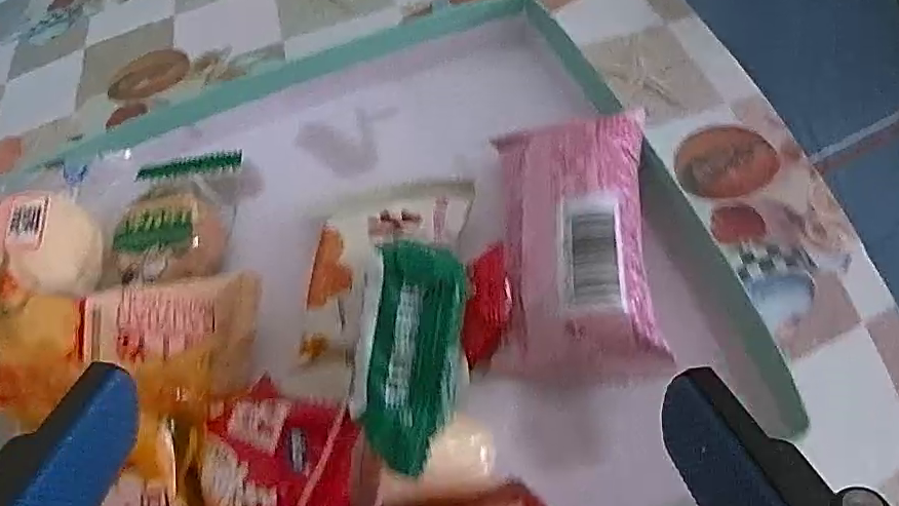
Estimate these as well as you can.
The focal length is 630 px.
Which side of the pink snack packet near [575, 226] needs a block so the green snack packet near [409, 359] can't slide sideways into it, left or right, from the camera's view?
left
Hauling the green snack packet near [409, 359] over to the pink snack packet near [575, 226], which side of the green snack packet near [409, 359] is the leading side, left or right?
right
